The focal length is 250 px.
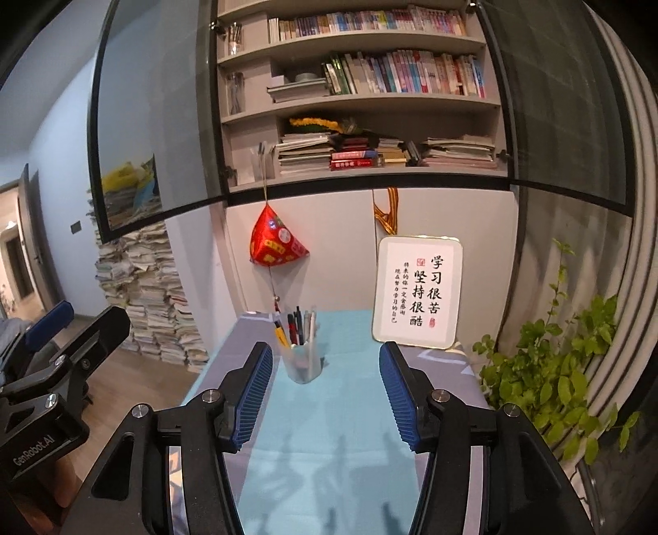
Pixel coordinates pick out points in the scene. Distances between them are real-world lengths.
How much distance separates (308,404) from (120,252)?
1.306 meters

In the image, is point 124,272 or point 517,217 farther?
point 124,272

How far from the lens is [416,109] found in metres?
0.769

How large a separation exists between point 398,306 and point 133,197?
0.676 meters

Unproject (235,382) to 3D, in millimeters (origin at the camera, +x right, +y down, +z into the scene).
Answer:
(-32, 36, 81)

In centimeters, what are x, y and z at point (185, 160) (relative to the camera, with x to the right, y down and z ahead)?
(-43.3, -36.8, 62.5)

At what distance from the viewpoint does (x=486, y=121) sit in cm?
69.6

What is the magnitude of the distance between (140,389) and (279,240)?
1230mm

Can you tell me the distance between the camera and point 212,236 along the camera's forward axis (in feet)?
2.670

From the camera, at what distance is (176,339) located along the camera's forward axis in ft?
3.905

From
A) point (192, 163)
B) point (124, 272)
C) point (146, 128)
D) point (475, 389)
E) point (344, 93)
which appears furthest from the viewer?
point (124, 272)

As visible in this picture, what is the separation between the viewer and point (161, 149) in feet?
1.692

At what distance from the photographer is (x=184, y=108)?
56.8cm

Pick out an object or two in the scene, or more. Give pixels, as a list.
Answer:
- green plant (555, 371)

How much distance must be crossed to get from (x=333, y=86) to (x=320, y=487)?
1.120m

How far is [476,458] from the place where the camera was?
25.9cm

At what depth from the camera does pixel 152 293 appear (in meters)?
1.098

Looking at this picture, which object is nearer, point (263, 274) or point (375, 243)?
point (375, 243)
